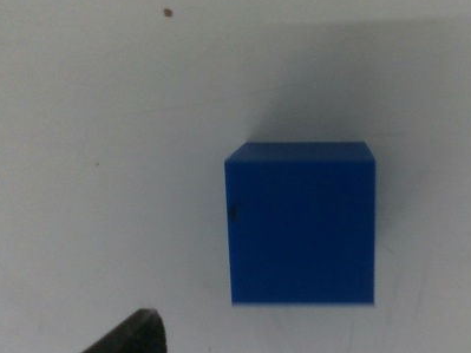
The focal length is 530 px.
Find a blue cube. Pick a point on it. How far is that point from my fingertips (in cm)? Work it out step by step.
Where the fingertips would meet: pixel (327, 348), depth ≈ 11.9 cm
Blue cube: pixel (301, 184), depth ≈ 17.0 cm
Forward = object depth - fingertip depth = 17.0 - 11.9 = 5.1 cm
Right of the fingertips ≈ -0.5 cm
Down from the fingertips ≈ -3.9 cm
Straight-line distance = √(forward² + right² + down²) = √(5.1² + (-0.5)² + (-3.9)²) = 6.4 cm
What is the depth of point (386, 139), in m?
0.212
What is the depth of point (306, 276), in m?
0.178
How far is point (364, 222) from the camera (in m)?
0.174
